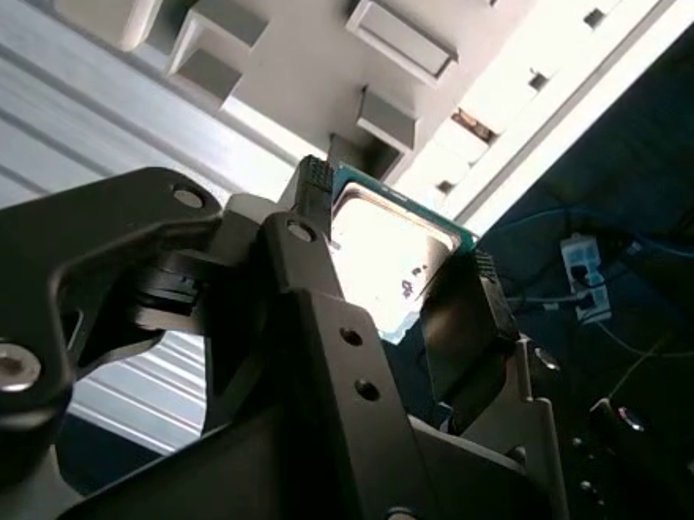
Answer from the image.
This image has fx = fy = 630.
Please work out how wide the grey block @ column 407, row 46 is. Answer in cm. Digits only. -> 1.8
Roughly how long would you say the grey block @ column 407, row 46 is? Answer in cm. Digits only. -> 5.6
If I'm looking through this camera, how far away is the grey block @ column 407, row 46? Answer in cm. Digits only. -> 31.3
